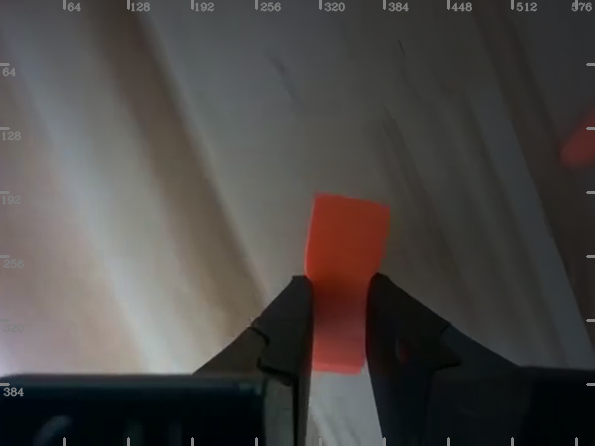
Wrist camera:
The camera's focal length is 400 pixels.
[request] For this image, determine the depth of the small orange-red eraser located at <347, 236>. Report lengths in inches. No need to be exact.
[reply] 4 in
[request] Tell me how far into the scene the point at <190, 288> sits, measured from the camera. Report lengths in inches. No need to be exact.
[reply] 5 in
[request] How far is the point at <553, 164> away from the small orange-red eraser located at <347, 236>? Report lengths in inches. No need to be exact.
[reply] 3 in
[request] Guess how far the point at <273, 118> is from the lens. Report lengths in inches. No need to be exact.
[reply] 5 in
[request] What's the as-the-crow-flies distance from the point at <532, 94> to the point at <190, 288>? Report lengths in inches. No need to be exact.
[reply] 5 in
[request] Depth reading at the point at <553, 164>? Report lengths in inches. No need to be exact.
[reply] 5 in
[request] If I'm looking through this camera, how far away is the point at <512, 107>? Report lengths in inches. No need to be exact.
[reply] 5 in
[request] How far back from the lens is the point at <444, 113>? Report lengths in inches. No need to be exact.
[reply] 5 in
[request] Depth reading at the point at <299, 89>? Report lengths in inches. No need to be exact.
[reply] 5 in
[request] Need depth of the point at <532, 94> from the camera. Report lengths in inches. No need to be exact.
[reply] 4 in
